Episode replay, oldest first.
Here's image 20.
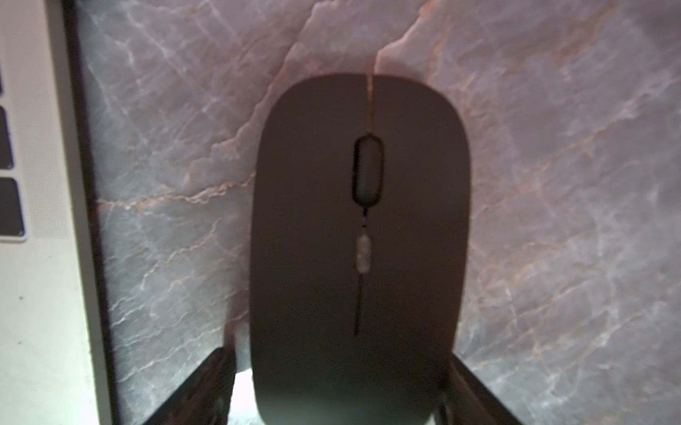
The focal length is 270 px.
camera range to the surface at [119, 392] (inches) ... 3.8
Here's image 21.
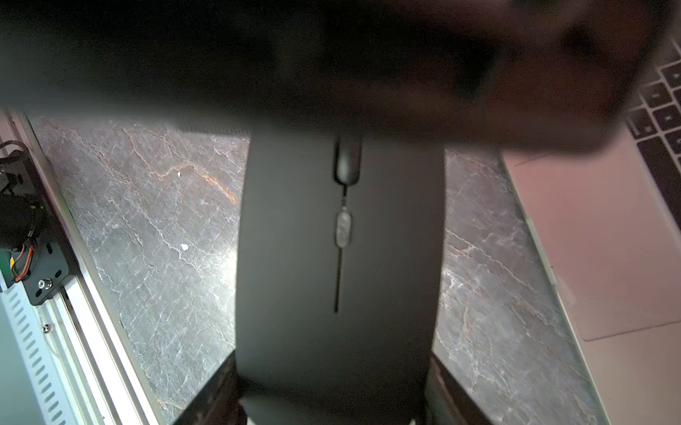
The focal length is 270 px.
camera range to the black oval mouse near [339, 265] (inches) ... 2.8
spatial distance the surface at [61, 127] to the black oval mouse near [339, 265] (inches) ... 19.3
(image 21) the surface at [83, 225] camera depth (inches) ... 12.7
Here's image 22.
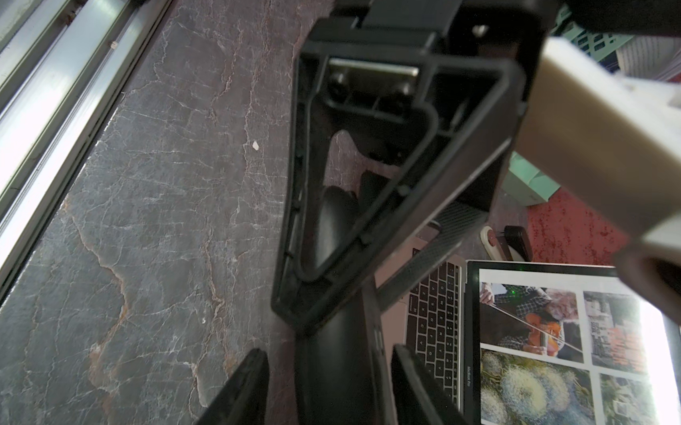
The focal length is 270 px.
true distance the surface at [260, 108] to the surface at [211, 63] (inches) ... 2.4
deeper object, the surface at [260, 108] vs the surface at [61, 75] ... surface at [260, 108]
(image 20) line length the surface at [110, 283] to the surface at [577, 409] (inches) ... 6.9
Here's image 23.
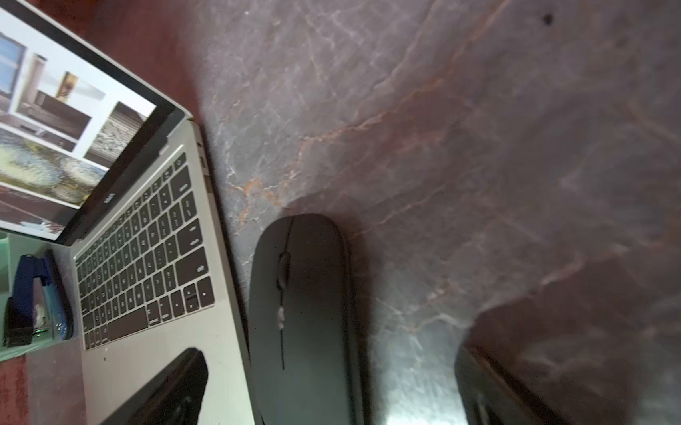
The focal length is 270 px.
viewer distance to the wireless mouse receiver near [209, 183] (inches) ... 6.9
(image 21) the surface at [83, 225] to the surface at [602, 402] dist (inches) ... 21.3
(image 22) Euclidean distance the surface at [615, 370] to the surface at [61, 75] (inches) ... 23.3
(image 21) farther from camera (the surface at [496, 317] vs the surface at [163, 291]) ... surface at [163, 291]
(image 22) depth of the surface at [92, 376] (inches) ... 6.8
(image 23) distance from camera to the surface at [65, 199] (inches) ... 9.8
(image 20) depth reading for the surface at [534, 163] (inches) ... 3.5
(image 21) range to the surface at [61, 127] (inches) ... 13.8
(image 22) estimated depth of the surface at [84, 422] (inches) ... 6.6
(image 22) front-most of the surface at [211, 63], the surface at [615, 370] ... surface at [211, 63]
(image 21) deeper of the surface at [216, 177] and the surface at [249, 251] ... surface at [216, 177]
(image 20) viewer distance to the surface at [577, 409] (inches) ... 4.2
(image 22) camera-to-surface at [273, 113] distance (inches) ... 11.4
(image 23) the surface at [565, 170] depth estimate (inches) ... 3.4
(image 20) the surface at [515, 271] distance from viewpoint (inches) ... 3.7
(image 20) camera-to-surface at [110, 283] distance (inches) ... 3.5
